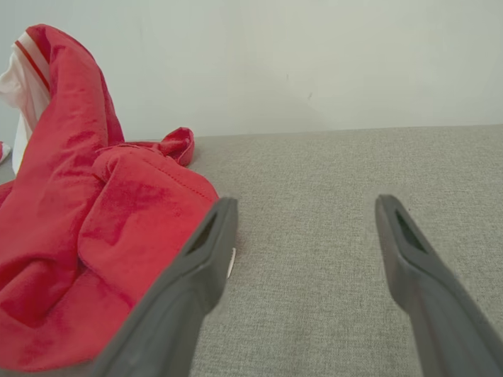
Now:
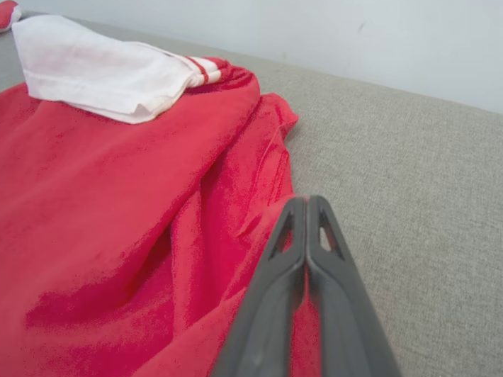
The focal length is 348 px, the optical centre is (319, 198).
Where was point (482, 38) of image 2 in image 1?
[407, 78]
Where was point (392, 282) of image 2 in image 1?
hidden
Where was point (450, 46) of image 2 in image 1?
[385, 90]
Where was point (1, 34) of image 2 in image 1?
out of view
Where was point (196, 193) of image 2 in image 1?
moved
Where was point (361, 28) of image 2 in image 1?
[310, 95]
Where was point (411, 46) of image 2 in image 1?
[354, 99]
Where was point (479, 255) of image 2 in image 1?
[461, 211]
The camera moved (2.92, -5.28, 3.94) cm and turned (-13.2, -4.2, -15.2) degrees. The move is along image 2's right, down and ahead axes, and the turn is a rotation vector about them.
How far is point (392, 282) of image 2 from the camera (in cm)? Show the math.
Same point in image 1: hidden, so can't triangulate
Estimated depth: about 19.4 cm
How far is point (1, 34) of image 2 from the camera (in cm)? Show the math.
Same point in image 1: out of view, so can't triangulate
Estimated depth: about 41.0 cm
